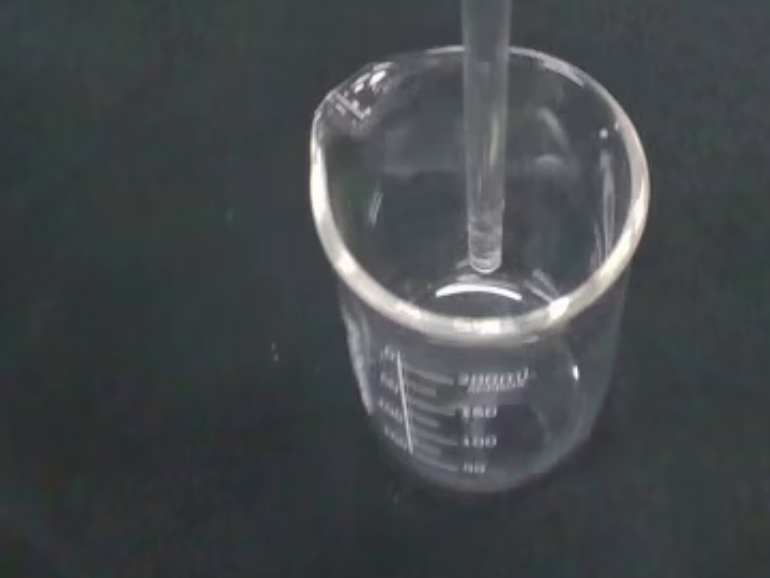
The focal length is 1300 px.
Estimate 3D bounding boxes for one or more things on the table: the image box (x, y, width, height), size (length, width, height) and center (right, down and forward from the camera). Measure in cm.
clear glass beaker: [310, 47, 340, 445], [6.7, 6.6, 9.8], [2.1, 0.1, 30.4] cm

